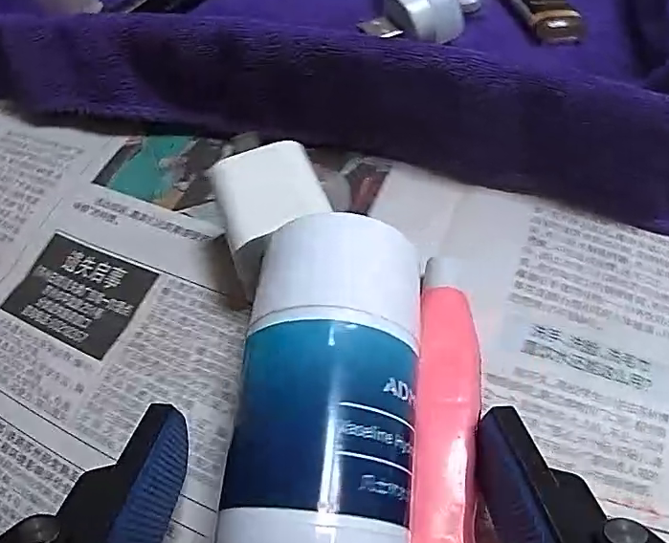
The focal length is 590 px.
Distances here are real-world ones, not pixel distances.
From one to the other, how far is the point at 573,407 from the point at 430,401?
4.2cm

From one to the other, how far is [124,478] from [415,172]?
122 millimetres

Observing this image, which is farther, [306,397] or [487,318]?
[487,318]

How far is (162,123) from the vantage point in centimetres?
19.1

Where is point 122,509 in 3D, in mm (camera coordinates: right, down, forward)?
(-32, 36, 80)

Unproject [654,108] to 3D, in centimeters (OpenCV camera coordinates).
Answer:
(8.5, -4.3, 13.6)

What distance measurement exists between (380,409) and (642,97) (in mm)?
110

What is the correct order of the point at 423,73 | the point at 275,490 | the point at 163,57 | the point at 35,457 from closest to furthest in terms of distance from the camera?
1. the point at 275,490
2. the point at 35,457
3. the point at 423,73
4. the point at 163,57

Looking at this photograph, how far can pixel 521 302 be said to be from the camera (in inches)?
5.78

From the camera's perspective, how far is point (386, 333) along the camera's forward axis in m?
0.10

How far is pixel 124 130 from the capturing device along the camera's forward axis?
19.1 cm

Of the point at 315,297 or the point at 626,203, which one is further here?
the point at 626,203

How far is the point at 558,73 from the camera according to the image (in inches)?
5.65

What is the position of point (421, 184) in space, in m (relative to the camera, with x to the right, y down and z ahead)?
(0.026, -0.025, 0.170)

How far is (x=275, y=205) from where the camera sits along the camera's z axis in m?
0.13

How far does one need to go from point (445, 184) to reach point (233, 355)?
3.12 inches

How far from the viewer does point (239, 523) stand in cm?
8.7

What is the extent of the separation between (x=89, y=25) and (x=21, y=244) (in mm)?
76

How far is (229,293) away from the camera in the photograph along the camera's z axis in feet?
0.50

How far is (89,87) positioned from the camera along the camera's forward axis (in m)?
0.18

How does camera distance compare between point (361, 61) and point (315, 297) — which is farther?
point (361, 61)

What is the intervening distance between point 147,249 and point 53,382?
47 mm

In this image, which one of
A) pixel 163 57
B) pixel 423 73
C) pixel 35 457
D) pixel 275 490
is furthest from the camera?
pixel 163 57
